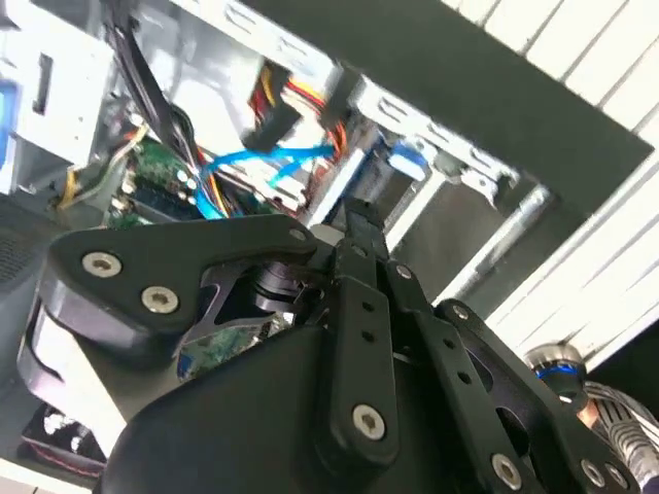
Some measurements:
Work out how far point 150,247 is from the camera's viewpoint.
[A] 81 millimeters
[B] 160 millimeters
A

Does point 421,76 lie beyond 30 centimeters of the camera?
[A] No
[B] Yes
A

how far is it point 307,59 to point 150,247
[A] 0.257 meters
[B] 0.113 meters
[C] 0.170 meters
B

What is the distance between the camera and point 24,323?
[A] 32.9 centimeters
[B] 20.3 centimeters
A

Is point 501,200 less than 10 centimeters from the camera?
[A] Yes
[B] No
B

